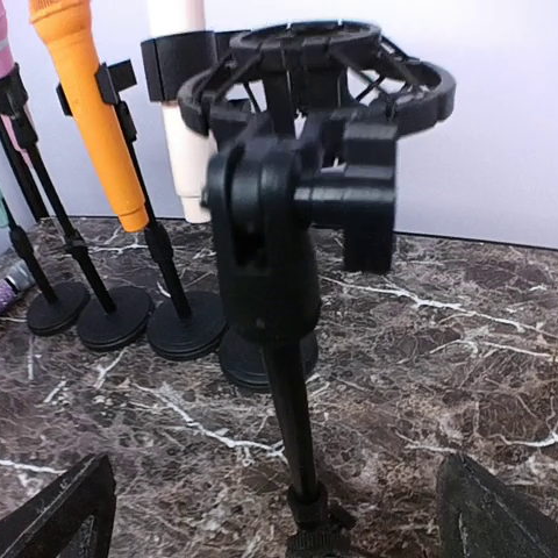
**How far does the hand have to reach forward to get level with the black stand pole at 187,326? Reply in plain English.**
0.333m forward.

**Right or left: which way to slide the gripper toward the black stand pole at 187,326? Reply in plain English.**
For the black stand pole at 187,326, it's left.

